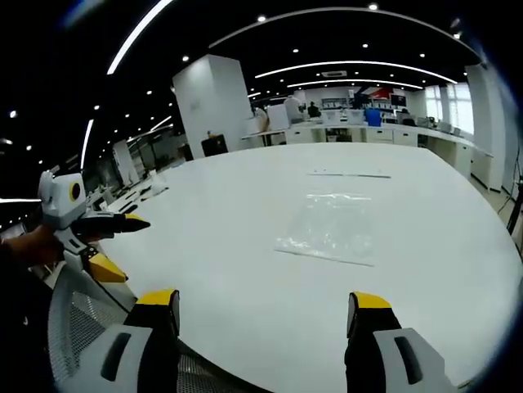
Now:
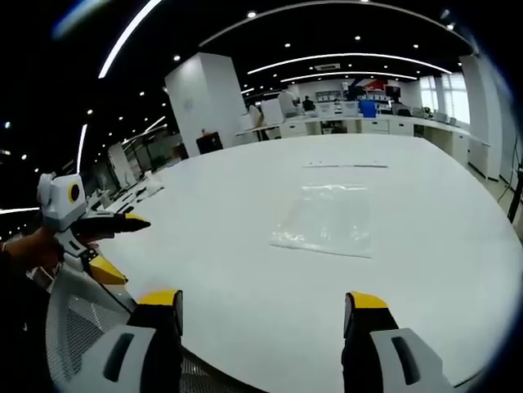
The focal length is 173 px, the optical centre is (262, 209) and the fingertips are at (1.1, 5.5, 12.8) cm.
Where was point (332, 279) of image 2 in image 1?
[334, 286]
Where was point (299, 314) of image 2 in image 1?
[302, 318]
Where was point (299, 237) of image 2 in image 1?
[304, 243]
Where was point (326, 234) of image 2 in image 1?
[330, 242]
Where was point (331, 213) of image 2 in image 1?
[335, 221]
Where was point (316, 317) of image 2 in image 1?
[318, 321]
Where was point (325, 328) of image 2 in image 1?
[327, 333]
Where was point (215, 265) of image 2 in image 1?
[218, 267]
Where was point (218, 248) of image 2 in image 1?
[222, 251]
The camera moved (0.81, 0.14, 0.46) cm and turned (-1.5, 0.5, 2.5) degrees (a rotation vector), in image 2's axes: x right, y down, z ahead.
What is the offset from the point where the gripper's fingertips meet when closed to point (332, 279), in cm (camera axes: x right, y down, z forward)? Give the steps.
In image 1: (334, 286)
Lens distortion: too large to triangulate
Depth by eye ≈ 20.2 cm
Right of the camera ≈ 9.2 cm
Down from the camera ≈ 9.3 cm
From the fingertips = (right, down, depth) − fingertips = (9.2, 9.3, 20.2) − (1.1, 5.5, 12.8) = (8.1, 3.8, 7.4) cm
Between the fingers? no
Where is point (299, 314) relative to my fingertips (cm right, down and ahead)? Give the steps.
In image 1: (302, 318)
Lens distortion: too large to triangulate
Depth by eye ≈ 17.3 cm
Right of the camera ≈ 4.4 cm
Down from the camera ≈ 12.4 cm
From the fingertips = (right, down, depth) − fingertips = (4.4, 12.4, 17.3) − (1.1, 5.5, 12.8) = (3.3, 6.9, 4.5) cm
Between the fingers? no
